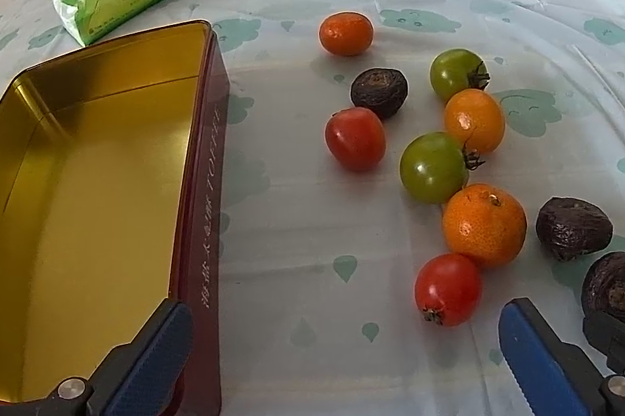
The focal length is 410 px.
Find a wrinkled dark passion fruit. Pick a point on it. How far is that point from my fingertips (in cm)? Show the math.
Where the fingertips would meet: at (346, 295), depth ≈ 13.1 cm
Wrinkled dark passion fruit: at (381, 88), depth ≈ 23.4 cm
Forward = object depth − fingertip depth = 23.4 − 13.1 = 10.3 cm
Right of the fingertips ≈ 2.0 cm
Down from the fingertips ≈ -9.5 cm
Straight-line distance = √(forward² + right² + down²) = √(10.3² + 2.0² + (-9.5)²) = 14.2 cm
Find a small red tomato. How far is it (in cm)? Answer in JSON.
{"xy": [450, 281], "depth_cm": 15.9}
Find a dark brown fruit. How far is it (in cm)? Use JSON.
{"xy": [574, 228], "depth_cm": 17.0}
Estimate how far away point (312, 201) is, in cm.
21.5
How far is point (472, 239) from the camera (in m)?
0.169
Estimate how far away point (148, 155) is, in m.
0.238
